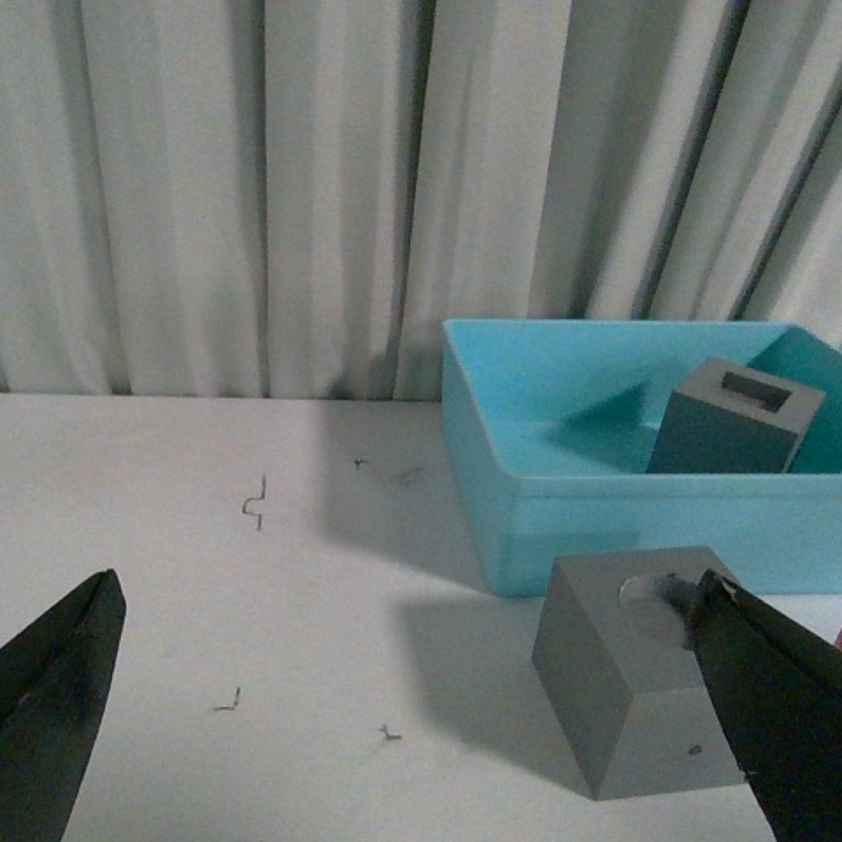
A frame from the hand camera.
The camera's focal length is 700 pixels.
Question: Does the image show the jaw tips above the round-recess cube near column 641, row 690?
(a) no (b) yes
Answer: b

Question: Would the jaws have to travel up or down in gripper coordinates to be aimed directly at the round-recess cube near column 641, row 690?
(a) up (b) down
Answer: b

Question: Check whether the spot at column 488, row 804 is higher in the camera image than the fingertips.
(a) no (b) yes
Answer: a

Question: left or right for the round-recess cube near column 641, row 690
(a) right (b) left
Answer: a

